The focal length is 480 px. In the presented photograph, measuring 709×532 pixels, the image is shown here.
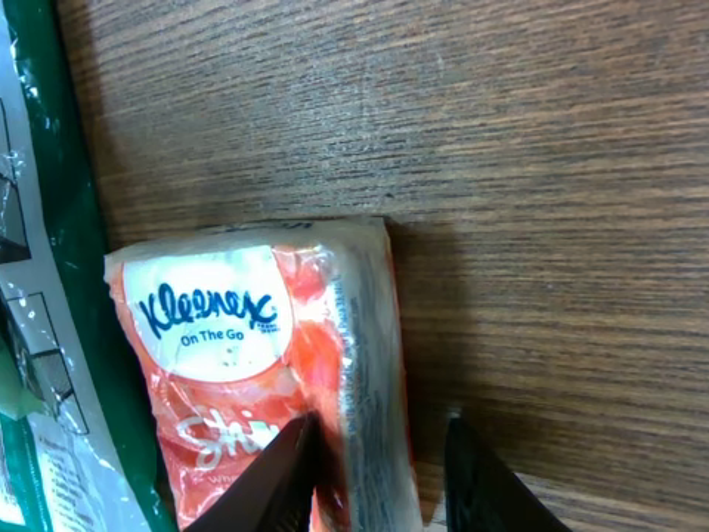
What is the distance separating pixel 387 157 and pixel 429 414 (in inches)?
2.09

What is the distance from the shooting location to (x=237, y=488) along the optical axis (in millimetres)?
66

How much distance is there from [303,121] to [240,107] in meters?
0.016

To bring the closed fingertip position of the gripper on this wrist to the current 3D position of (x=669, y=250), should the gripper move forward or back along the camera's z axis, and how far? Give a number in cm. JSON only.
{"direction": "back", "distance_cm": 2.5}

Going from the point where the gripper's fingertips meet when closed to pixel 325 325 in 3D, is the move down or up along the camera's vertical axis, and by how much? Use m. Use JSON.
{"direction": "up", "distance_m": 0.025}

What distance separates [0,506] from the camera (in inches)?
7.44

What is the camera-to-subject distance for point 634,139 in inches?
2.70

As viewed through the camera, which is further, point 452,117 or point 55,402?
point 55,402

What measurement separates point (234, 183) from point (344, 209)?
0.093 ft

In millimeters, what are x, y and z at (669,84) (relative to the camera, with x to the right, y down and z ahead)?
(44, -25, 65)

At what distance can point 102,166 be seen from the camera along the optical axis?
0.128 meters

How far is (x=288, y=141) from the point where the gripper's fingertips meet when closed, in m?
0.063

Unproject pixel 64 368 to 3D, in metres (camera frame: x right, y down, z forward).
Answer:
(-0.073, 0.026, 0.124)

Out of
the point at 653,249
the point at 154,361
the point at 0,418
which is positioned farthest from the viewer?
the point at 0,418

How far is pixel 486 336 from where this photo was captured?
89 mm

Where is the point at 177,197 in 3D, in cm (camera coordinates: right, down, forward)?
(-4.3, -1.7, 11.8)

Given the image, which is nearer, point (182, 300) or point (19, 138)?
point (182, 300)

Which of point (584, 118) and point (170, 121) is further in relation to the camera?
point (170, 121)

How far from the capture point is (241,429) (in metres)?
0.090

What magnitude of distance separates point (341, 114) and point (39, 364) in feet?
0.333

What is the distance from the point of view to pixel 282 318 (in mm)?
80

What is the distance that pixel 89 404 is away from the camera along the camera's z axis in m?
0.126

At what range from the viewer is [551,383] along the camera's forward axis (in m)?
0.085

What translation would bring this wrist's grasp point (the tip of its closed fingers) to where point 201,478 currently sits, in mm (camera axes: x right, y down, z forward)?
(-36, 8, 3)

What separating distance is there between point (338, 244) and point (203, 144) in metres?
0.052

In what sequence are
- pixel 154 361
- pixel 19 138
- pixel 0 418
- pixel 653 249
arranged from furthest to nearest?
1. pixel 0 418
2. pixel 19 138
3. pixel 154 361
4. pixel 653 249

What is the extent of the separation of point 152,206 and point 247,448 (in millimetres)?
66
